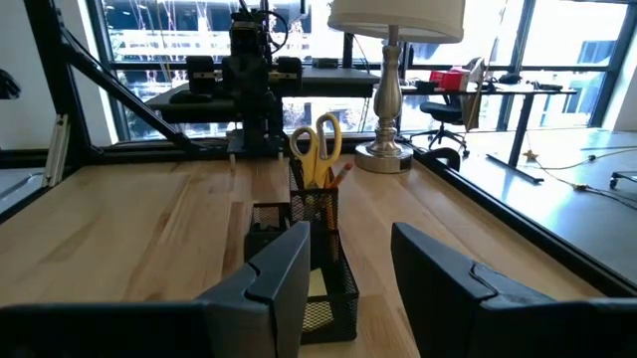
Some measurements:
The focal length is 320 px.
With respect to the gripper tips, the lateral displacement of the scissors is 2.4 centimetres left.
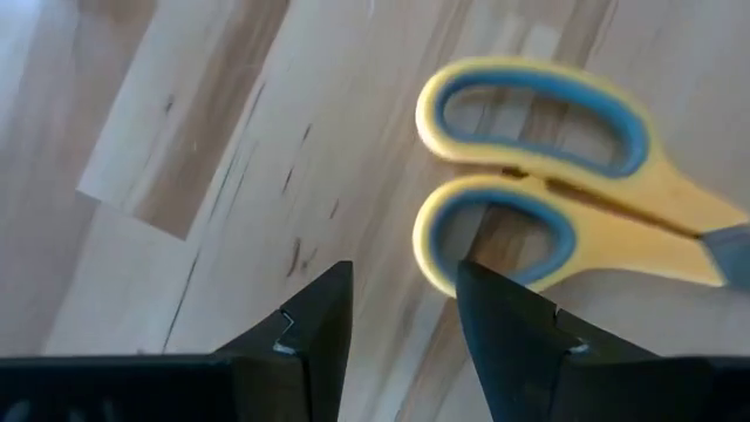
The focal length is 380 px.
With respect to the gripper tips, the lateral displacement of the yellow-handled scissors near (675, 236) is 7.9 centimetres right.
